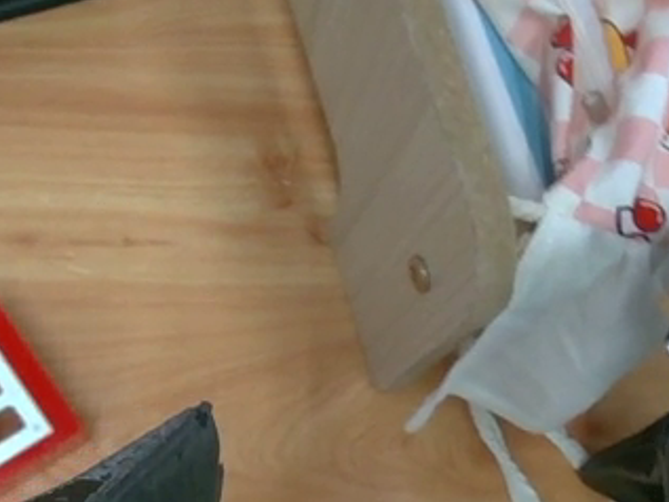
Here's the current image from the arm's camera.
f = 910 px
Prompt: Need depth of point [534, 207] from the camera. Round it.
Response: From the lens, point [534, 207] is about 27cm away.

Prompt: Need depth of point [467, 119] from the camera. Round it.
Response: From the lens, point [467, 119] is about 25cm away.

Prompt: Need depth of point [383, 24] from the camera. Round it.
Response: From the lens, point [383, 24] is about 28cm away.

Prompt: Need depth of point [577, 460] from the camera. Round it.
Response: From the lens, point [577, 460] is about 38cm away.

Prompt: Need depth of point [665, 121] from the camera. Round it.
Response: From the lens, point [665, 121] is about 28cm away.

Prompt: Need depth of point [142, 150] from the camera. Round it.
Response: From the lens, point [142, 150] is about 40cm away.

